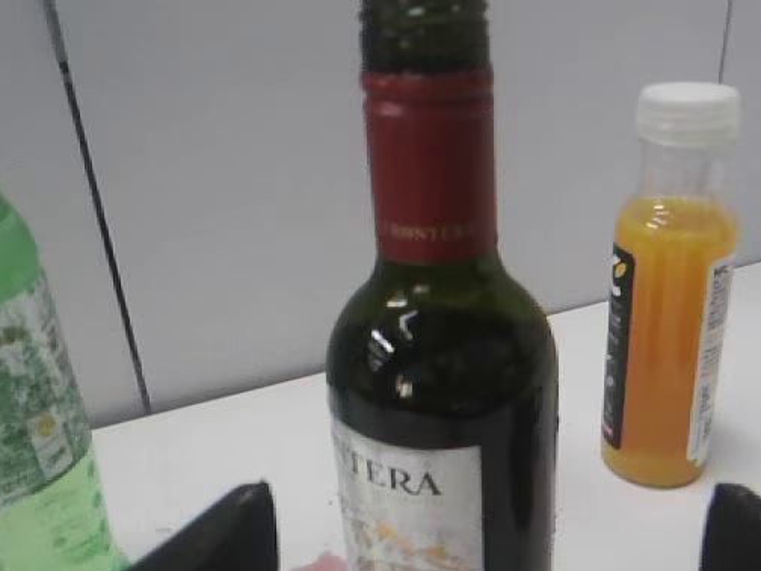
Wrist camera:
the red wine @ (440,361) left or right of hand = left
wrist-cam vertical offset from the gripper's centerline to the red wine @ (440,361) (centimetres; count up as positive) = +0.3
